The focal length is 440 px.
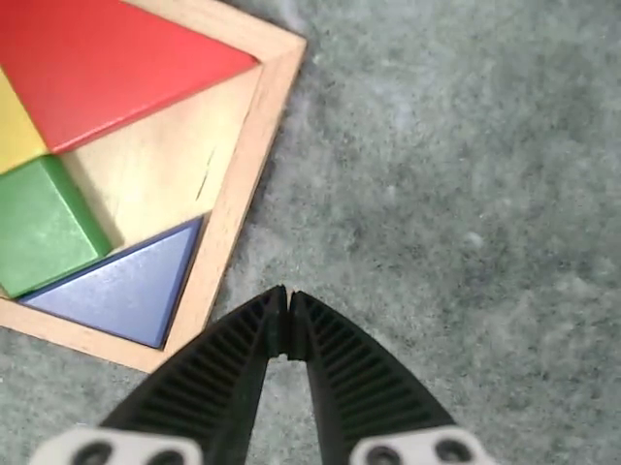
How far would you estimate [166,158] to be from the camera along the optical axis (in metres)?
0.146

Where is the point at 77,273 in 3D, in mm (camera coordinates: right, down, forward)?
(-80, 13, 146)

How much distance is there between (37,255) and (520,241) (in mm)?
165

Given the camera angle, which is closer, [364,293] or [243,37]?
[243,37]

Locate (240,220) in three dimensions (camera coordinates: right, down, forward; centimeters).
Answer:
(-2.6, -0.4, 14.4)

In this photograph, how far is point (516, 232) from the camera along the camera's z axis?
158 mm

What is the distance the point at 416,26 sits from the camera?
0.141m

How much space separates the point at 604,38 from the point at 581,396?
0.133 m

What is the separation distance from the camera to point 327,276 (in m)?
0.159

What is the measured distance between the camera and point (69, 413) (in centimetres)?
16.7

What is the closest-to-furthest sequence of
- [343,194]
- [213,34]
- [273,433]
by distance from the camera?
[213,34], [343,194], [273,433]

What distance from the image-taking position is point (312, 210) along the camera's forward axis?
153mm

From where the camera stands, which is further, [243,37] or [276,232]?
[276,232]

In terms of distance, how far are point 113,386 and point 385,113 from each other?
14.1cm

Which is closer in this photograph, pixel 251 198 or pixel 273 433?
pixel 251 198

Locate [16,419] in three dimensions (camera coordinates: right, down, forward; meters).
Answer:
(-0.117, 0.072, 0.167)

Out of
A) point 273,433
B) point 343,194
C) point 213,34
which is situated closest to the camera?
point 213,34

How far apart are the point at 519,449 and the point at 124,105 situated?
194 mm

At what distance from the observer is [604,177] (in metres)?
0.154

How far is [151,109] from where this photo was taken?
0.136 meters

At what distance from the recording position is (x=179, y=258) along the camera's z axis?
0.479 ft

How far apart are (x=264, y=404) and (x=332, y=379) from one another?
0.285 feet

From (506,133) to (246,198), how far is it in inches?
3.55
